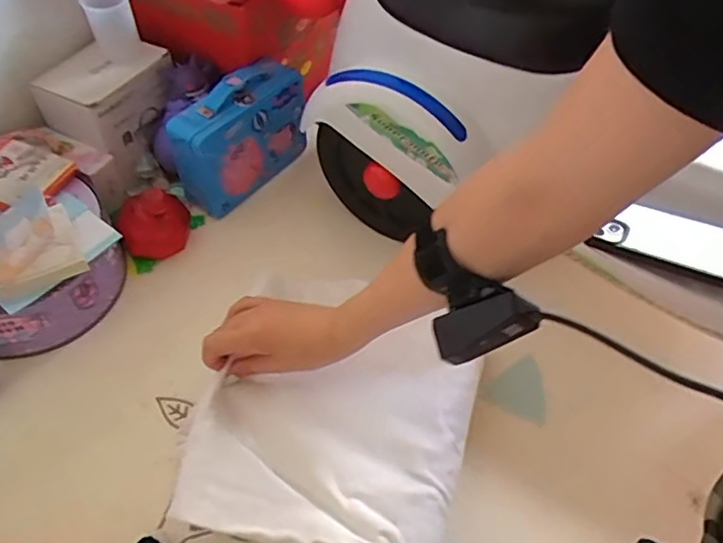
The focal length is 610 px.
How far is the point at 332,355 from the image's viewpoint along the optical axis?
0.519 m

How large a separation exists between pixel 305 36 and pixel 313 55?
0.150ft

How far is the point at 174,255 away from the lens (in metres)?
0.747

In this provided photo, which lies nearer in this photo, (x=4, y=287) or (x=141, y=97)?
(x=4, y=287)

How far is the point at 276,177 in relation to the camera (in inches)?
32.61

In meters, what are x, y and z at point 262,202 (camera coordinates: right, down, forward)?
(-0.131, -0.092, 0.812)

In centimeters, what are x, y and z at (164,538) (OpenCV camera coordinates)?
(-17.5, 23.6, 54.0)

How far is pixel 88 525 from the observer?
542mm

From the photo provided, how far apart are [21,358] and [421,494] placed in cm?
44.3

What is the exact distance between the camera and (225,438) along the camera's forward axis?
1.667ft

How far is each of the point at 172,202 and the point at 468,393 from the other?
16.04 inches

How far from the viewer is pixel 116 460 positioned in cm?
58.7

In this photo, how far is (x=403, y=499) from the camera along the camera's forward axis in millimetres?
508

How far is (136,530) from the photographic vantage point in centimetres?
54.2

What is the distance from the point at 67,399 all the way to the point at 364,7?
500mm

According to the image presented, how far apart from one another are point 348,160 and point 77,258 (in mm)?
308

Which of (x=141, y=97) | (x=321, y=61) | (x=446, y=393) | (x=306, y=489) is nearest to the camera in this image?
(x=306, y=489)

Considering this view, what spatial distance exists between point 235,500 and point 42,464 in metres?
0.220

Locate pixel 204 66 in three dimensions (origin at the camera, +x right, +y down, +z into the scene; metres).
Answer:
(-0.199, -0.260, 0.774)

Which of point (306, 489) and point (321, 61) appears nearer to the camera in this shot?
point (306, 489)

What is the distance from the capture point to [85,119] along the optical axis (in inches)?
29.43

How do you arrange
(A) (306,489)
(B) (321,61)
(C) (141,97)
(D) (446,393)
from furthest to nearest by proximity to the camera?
(B) (321,61), (C) (141,97), (D) (446,393), (A) (306,489)

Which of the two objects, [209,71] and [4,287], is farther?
[209,71]
